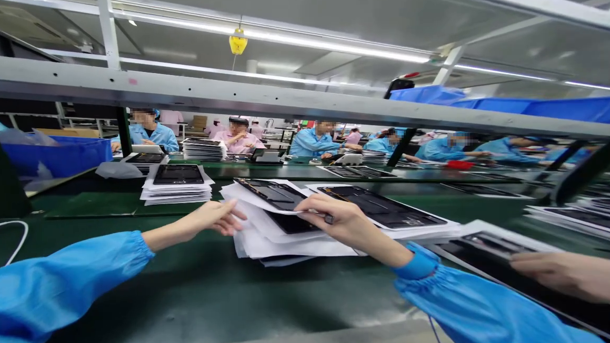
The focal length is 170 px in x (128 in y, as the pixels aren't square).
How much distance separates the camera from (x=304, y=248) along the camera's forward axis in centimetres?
33.3

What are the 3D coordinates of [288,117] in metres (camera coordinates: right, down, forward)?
(-0.103, -0.464, 1.150)

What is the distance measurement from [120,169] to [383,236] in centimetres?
75.5

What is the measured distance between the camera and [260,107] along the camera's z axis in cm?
150.4

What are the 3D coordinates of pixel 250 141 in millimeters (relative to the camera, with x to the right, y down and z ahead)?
(-471, -372, 1491)

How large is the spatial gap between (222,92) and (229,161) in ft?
2.91

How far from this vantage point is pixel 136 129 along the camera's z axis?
975 mm

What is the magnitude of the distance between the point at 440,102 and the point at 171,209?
2.976 ft

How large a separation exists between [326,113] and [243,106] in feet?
2.67

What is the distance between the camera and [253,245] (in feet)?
0.94

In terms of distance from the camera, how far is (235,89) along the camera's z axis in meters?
0.34

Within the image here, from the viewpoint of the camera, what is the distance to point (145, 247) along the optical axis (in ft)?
0.51

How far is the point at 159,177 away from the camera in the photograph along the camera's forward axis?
422 mm

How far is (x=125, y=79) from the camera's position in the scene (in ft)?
0.69

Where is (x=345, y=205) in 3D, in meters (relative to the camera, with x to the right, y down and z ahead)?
(0.050, 0.063, 0.284)

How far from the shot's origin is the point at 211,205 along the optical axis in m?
0.26

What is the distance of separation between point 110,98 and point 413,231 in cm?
129.4
